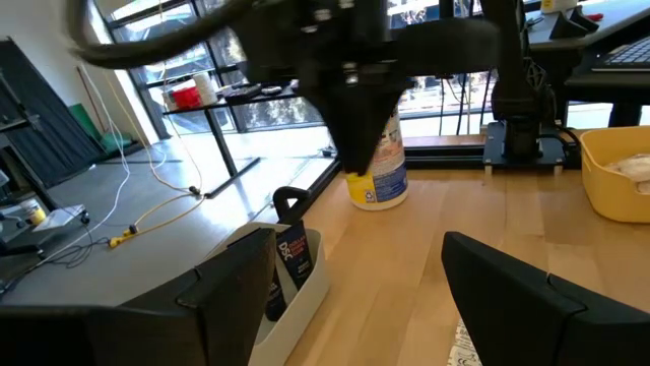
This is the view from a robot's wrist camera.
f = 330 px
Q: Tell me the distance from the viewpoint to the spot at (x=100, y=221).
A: 114.4 inches
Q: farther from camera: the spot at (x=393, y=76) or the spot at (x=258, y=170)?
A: the spot at (x=258, y=170)
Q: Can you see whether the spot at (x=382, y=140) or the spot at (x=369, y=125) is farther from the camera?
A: the spot at (x=382, y=140)
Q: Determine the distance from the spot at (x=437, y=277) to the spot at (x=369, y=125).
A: 10.2 inches
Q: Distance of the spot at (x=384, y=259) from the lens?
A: 18.3 inches
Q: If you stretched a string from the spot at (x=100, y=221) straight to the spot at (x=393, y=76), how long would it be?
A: 134.7 inches
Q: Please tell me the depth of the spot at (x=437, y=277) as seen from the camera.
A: 16.3 inches
